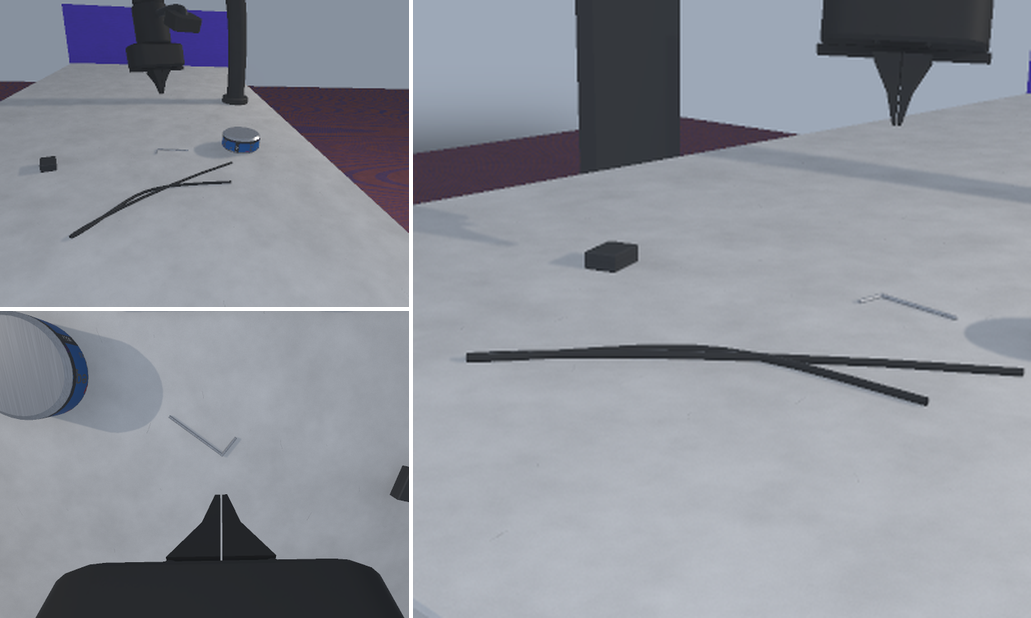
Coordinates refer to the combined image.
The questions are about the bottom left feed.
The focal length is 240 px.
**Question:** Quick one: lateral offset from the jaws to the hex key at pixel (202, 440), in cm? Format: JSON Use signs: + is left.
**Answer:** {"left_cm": 1.9}

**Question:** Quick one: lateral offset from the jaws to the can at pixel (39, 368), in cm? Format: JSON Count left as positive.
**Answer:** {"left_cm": 14.5}

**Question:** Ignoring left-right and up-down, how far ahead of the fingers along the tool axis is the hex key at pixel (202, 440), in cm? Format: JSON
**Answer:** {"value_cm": 11.8}

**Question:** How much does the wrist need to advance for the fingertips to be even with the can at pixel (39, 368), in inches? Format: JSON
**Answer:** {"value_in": 4.1}

